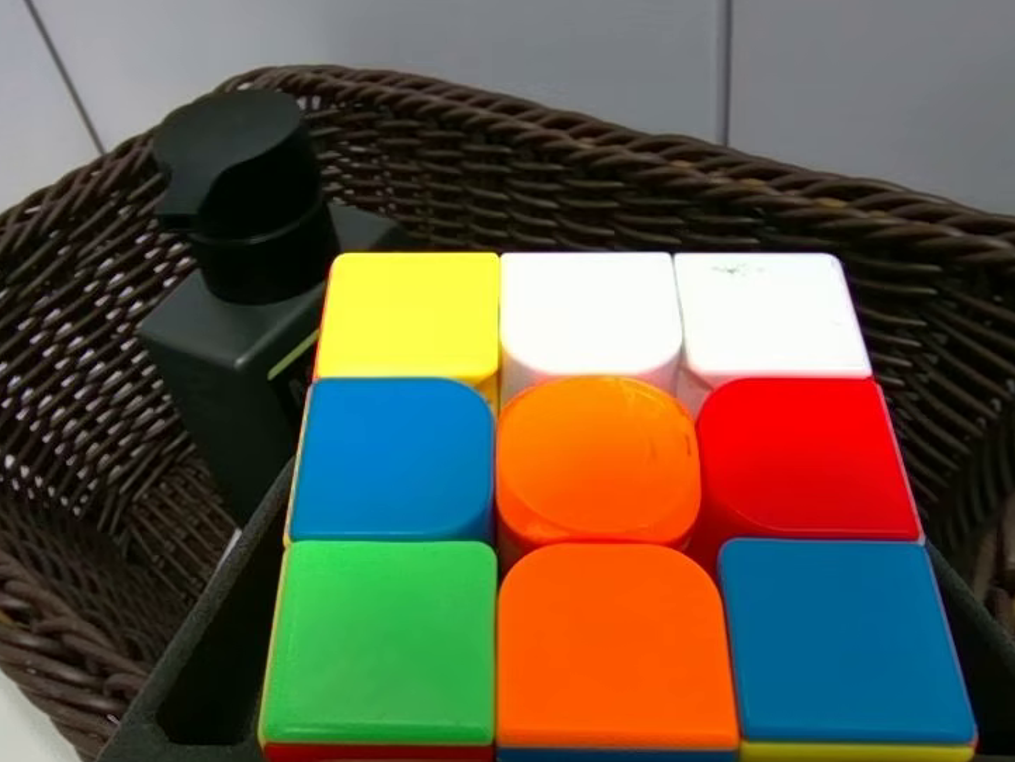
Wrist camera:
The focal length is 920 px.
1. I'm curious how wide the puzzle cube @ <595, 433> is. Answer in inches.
About 0.7 in, judging by the image.
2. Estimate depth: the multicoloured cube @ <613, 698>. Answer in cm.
It's about 7.1 cm away.
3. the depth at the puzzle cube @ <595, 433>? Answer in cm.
8.5 cm from the camera.
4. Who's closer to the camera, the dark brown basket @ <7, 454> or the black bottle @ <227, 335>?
The black bottle, I think.
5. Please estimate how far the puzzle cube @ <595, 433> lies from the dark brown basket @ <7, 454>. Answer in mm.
Around 256 mm.
